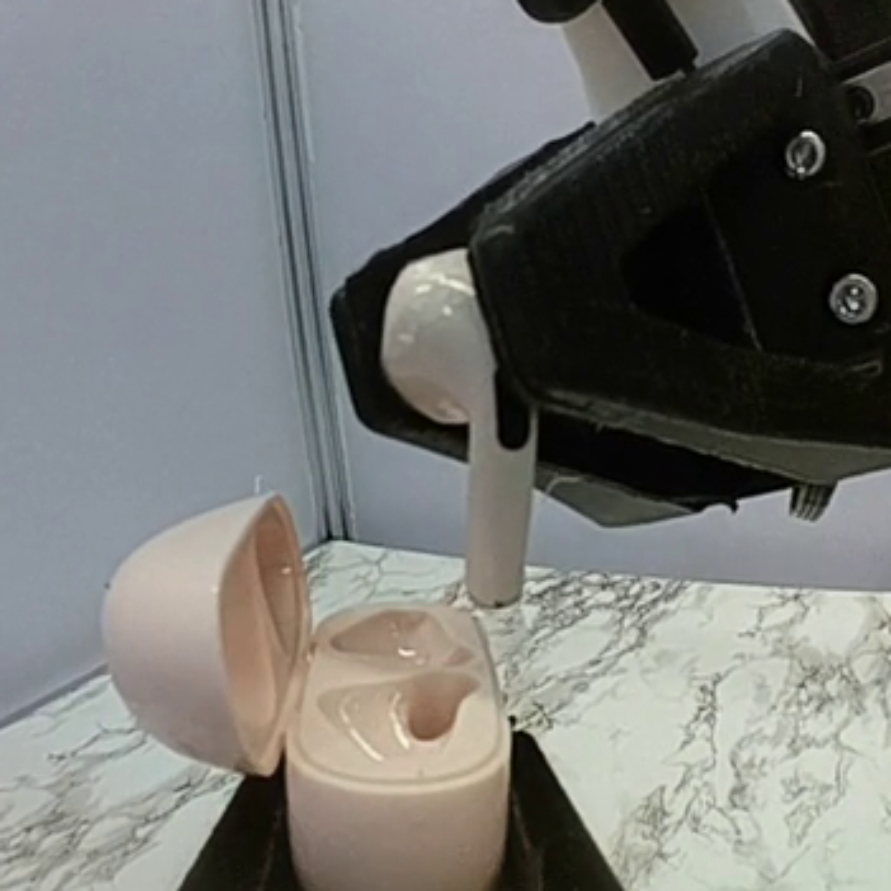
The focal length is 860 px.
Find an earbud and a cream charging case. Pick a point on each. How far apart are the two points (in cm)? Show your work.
Earbud: pixel (435, 333), depth: about 8.0 cm
Cream charging case: pixel (379, 706), depth: about 7.4 cm
Gap across the image: about 3.5 cm
Depth gap = 8.0 - 7.4 = 0.6 cm
Straight-line distance = sqrt(gap across the image^2 + depth gap^2) = sqrt(3.5^2 + 0.6^2) = 3.6 cm
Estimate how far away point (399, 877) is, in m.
0.064
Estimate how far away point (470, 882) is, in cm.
6.6
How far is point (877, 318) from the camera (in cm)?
10.6
